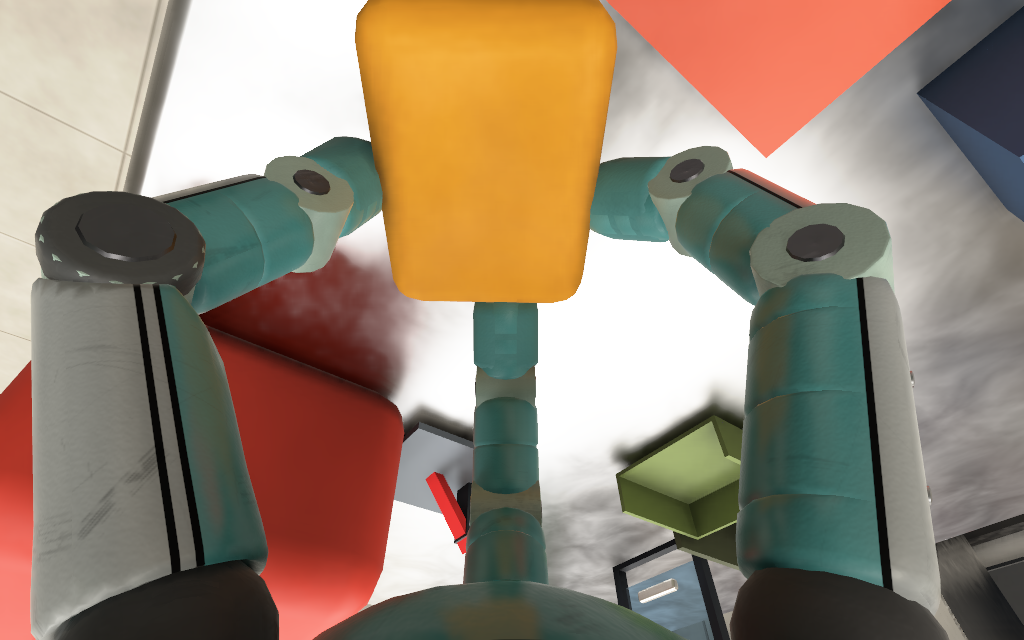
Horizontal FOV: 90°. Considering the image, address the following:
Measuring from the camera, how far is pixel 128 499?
0.049m

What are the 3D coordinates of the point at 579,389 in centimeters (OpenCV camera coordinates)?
(4.3, 4.4, 32.5)

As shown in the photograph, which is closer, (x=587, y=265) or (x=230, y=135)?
(x=230, y=135)

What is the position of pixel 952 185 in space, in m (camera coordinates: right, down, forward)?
(0.198, -0.060, 0.229)

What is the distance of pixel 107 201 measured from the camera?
0.069 meters

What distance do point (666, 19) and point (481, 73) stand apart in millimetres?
118

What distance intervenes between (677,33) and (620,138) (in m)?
0.043

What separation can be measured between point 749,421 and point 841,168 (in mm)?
210

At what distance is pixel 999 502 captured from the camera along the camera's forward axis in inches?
17.56

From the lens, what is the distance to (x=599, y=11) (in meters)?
0.091

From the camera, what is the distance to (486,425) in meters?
0.135

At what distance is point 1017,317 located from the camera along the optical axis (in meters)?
0.288

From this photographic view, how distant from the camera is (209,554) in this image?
49 mm

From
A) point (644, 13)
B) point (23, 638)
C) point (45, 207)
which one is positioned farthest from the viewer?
point (45, 207)

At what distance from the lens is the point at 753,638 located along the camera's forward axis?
49 mm

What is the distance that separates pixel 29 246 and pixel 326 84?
1.557m

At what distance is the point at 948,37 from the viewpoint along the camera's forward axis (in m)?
0.187

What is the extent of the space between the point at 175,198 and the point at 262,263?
0.015m

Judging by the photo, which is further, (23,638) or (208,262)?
(23,638)

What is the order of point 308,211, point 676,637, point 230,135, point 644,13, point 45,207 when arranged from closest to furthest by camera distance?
point 676,637
point 308,211
point 644,13
point 230,135
point 45,207

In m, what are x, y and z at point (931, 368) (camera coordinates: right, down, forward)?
(0.261, 0.030, 0.318)

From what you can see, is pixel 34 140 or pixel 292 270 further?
pixel 34 140

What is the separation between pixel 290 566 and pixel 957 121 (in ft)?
1.037
